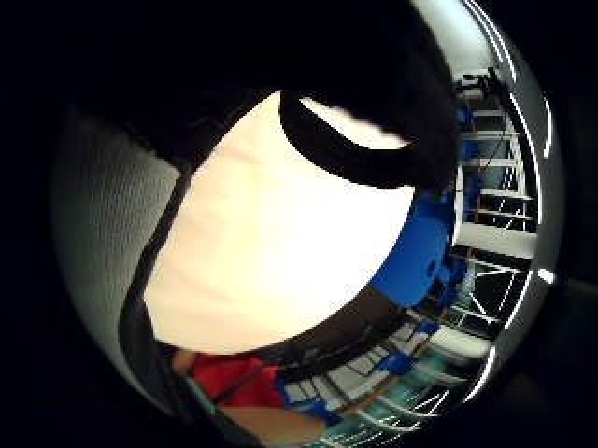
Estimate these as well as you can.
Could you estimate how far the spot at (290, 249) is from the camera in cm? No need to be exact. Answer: 21 centimetres.
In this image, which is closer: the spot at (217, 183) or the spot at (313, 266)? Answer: The spot at (217, 183).
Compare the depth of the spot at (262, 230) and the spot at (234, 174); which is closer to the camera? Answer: The spot at (234, 174).
